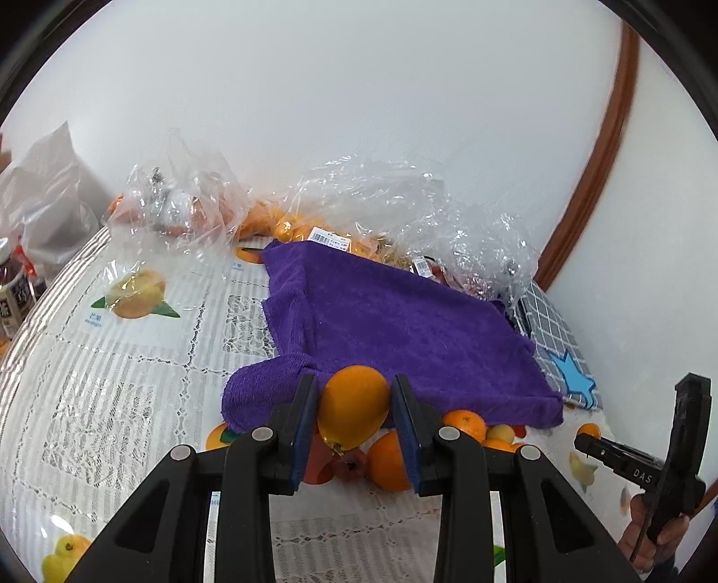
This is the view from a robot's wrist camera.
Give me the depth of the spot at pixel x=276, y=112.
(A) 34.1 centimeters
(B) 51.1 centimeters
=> A
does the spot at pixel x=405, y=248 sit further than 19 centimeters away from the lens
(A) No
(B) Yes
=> B
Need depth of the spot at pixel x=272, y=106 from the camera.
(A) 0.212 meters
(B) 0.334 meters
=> B
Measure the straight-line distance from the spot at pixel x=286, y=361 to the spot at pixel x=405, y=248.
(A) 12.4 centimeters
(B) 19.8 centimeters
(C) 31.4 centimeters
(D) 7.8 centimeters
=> C
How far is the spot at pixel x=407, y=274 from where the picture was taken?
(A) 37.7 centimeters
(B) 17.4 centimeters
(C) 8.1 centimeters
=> A
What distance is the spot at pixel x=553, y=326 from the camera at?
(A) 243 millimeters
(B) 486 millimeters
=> B
